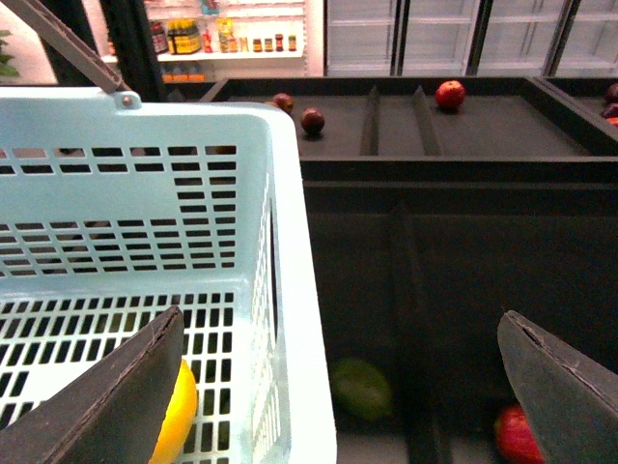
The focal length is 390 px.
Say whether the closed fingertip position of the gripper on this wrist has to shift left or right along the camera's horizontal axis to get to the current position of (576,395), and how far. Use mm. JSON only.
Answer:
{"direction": "right", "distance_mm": 44}

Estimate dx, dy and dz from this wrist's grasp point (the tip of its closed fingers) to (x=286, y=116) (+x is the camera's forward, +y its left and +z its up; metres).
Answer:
(0.199, 0.026, 0.116)

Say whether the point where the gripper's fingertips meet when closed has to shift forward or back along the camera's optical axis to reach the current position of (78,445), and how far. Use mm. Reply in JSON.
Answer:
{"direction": "back", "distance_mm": 38}

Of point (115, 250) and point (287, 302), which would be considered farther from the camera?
point (115, 250)

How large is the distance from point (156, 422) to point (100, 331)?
327mm

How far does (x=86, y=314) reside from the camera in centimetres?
36.8

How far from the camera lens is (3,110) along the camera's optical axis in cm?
27.3

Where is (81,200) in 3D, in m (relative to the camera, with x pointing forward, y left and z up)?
(0.325, 0.194, 0.031)

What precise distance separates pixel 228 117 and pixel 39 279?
25.8 cm

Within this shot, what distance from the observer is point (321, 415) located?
0.455 feet

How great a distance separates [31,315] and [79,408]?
0.381 meters

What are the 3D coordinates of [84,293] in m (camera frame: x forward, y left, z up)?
(0.383, 0.226, -0.057)

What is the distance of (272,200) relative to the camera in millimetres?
242

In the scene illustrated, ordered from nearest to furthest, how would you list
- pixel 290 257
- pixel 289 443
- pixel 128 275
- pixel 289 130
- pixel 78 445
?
pixel 78 445, pixel 289 443, pixel 290 257, pixel 289 130, pixel 128 275

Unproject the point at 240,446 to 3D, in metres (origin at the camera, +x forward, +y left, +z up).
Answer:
(0.298, 0.053, -0.163)

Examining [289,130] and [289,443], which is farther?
[289,130]

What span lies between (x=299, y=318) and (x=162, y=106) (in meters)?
0.210

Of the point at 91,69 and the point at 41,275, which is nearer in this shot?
the point at 91,69

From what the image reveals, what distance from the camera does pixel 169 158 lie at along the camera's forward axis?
0.307 m

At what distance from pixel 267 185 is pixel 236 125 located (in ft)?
0.182

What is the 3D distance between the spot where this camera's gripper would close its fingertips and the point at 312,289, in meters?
0.083

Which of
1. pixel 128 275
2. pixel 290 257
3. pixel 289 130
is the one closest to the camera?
pixel 290 257

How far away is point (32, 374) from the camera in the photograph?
0.333 m

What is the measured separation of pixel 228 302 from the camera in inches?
15.17

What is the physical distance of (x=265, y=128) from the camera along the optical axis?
295mm

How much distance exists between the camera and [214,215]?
1.130ft

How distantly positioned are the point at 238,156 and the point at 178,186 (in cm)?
6.0
